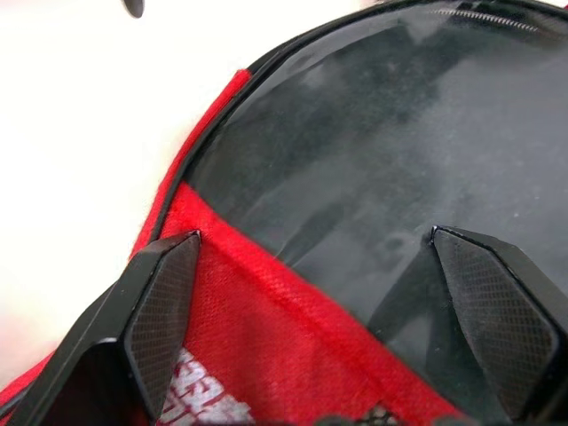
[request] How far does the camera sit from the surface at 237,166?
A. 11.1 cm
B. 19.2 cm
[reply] A
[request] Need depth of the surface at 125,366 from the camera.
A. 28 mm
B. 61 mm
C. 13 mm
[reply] B
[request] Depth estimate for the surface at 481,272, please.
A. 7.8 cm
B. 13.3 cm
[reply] A
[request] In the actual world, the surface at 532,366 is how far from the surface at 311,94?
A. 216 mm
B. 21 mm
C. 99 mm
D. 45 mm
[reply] C
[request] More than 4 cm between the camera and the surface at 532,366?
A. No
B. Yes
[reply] B
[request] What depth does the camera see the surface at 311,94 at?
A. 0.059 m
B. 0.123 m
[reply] B
